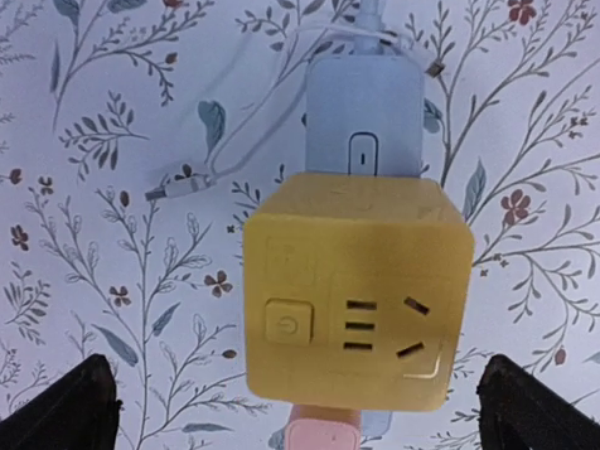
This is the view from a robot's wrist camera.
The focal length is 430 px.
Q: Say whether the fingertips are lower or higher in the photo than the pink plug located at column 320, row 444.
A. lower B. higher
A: B.
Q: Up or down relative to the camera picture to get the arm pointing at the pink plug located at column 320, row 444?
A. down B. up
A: A.
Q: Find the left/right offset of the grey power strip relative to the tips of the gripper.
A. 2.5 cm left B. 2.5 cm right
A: B.
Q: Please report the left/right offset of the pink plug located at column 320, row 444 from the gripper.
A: 0.9 cm right.
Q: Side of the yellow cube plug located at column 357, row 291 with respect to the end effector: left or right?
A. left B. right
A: B.
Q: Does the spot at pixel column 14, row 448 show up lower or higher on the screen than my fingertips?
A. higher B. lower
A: B.
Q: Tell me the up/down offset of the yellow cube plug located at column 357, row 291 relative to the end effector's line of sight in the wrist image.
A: 1.4 cm up.
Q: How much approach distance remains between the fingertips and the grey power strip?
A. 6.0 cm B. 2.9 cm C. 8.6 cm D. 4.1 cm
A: C.
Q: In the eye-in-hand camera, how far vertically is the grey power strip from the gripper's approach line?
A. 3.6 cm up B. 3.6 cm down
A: A.
